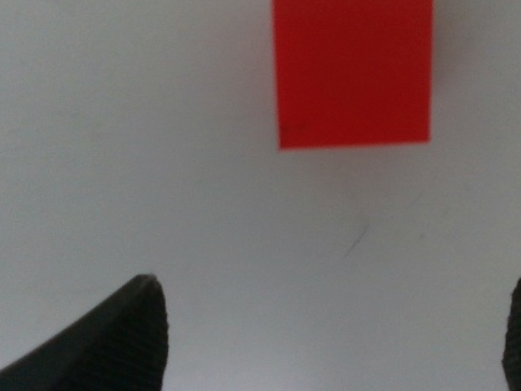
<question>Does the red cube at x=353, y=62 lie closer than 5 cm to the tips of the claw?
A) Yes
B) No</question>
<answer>B</answer>
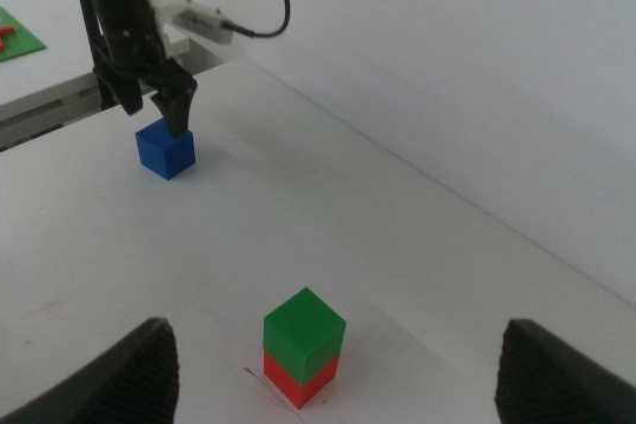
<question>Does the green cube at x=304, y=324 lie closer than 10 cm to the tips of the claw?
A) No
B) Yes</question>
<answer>A</answer>
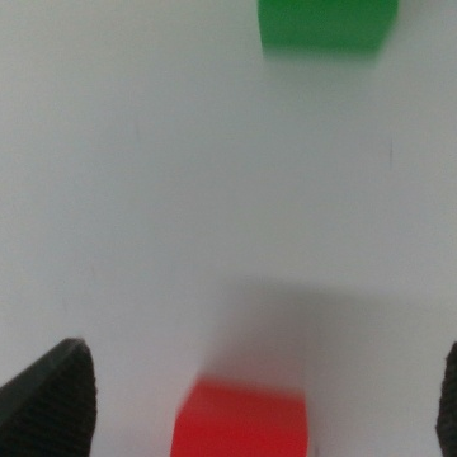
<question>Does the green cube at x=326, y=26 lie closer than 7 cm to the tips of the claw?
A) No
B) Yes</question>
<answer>A</answer>
